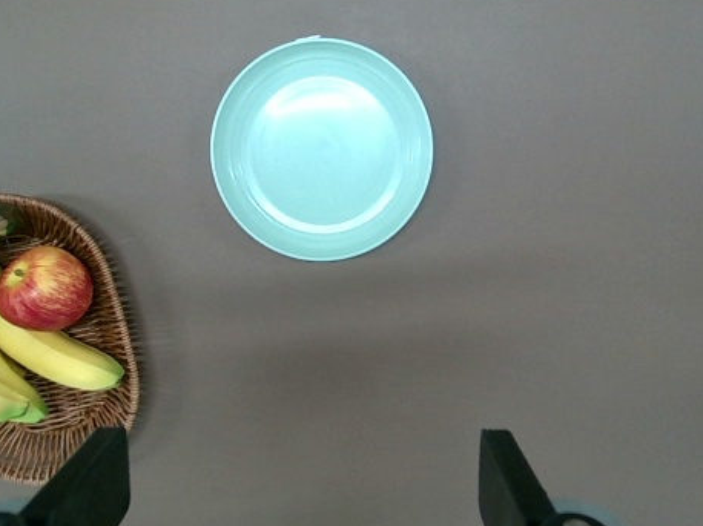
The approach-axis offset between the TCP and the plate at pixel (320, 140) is 39.1cm.
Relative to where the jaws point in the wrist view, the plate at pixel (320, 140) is 9.8cm up.
